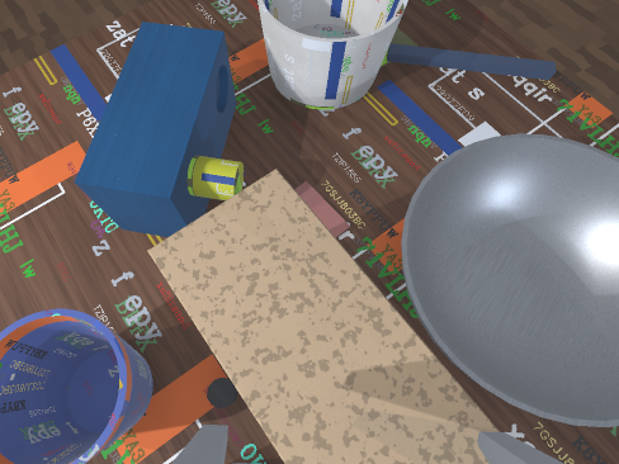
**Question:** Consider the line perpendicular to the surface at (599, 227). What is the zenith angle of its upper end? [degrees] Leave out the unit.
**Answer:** 53

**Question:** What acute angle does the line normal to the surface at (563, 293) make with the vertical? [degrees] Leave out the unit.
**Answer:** 12

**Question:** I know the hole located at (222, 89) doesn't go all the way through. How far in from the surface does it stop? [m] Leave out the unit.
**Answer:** 0.008

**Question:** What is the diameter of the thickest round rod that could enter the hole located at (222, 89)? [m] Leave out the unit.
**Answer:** 0.035

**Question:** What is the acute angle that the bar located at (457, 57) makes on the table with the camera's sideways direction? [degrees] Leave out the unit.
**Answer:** 9

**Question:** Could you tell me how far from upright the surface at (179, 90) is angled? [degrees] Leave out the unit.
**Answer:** 90

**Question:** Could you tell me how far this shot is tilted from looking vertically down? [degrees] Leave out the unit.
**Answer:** 24

